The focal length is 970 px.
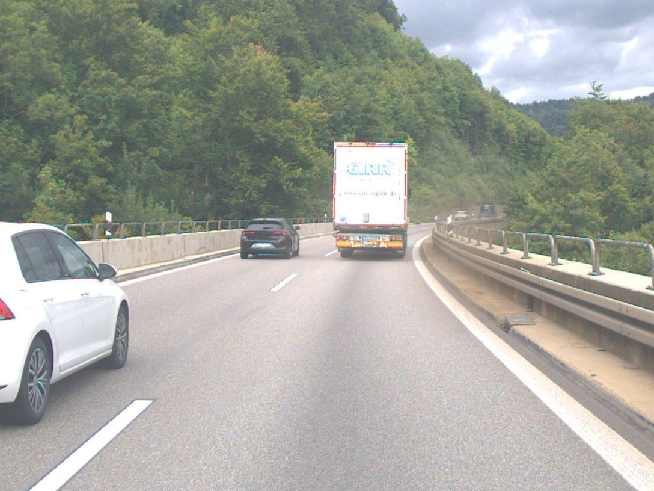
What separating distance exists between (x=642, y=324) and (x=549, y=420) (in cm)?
190

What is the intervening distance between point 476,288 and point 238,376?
1072 centimetres

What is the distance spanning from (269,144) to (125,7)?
46.3ft

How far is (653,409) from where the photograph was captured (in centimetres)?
728

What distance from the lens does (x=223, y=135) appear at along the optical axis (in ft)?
258

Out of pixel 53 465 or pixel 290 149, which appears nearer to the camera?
pixel 53 465

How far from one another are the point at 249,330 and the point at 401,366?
3588mm

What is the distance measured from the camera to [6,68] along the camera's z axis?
60938 mm

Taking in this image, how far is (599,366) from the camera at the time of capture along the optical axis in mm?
9306

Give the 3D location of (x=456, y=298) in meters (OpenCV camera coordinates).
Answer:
(2.50, 0.97, 18.71)

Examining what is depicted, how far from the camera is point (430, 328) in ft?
44.3

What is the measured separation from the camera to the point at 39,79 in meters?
67.8

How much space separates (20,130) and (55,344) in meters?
55.1

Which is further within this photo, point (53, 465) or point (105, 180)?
point (105, 180)

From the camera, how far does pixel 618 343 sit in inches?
398

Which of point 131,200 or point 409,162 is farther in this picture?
point 131,200

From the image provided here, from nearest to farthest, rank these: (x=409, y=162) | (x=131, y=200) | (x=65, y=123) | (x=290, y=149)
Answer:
(x=409, y=162) < (x=131, y=200) < (x=65, y=123) < (x=290, y=149)

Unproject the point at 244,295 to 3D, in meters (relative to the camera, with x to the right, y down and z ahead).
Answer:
(-1.58, 0.93, 18.90)

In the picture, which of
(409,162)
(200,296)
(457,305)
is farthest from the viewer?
(409,162)

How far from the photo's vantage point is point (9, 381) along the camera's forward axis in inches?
255

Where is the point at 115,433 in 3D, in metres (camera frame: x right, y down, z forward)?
(-1.51, 1.27, 6.98)

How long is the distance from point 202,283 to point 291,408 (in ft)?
48.8

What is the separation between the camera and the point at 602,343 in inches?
424
